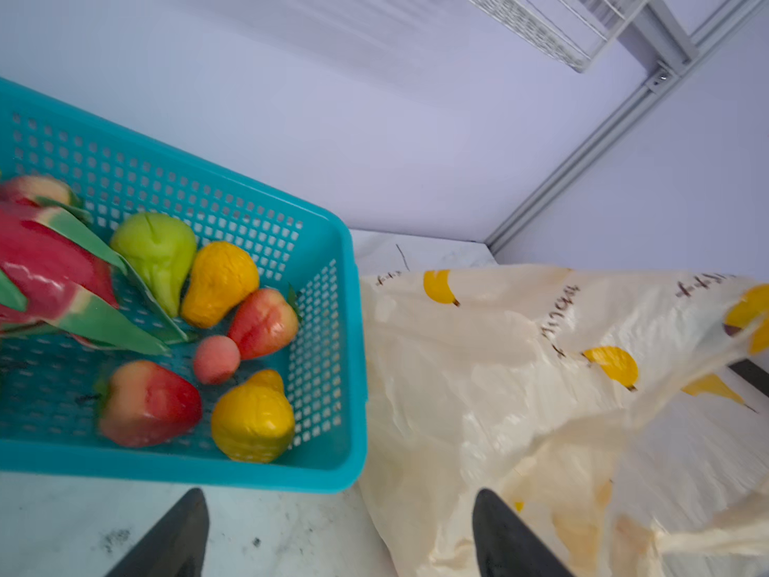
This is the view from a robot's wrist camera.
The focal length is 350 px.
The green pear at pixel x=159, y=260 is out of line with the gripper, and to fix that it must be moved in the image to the right.
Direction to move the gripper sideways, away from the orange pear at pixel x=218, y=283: right.
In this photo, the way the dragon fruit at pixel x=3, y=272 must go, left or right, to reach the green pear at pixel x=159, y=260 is right.
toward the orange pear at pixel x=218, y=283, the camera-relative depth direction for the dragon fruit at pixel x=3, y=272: farther
